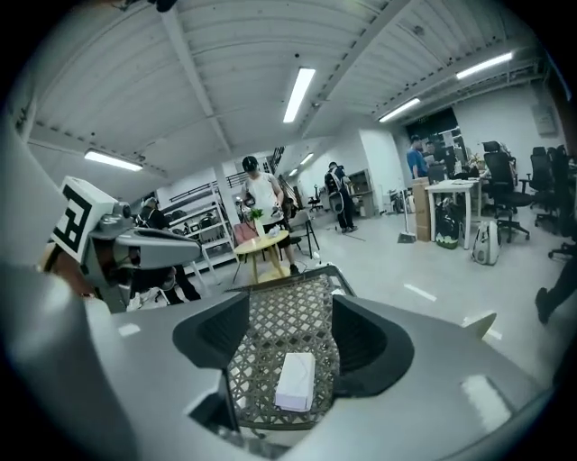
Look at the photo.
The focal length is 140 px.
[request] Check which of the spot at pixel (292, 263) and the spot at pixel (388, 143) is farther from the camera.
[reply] spot at pixel (388, 143)
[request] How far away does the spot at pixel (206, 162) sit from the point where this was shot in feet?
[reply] 10.4
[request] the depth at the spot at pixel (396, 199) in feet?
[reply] 9.6
